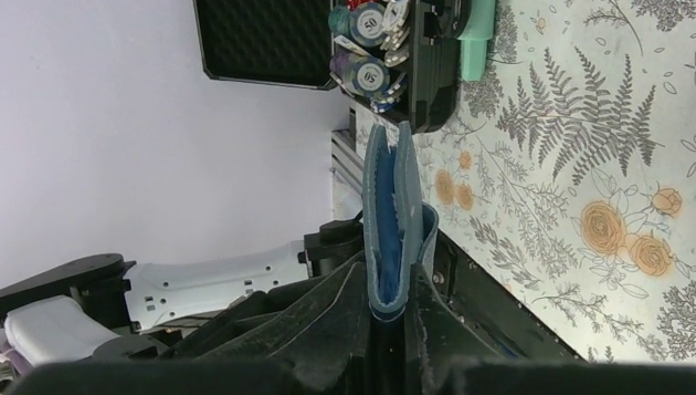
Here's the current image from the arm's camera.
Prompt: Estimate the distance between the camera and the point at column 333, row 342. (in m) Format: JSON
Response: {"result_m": 0.08}

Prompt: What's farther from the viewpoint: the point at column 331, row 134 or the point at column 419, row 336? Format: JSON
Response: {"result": "point at column 331, row 134"}

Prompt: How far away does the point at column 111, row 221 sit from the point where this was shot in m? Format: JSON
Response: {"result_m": 0.79}

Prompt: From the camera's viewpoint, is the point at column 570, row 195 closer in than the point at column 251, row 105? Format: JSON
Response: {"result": true}

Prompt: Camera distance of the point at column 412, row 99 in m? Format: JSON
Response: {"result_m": 0.45}

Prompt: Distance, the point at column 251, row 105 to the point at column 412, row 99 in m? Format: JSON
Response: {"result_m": 0.41}

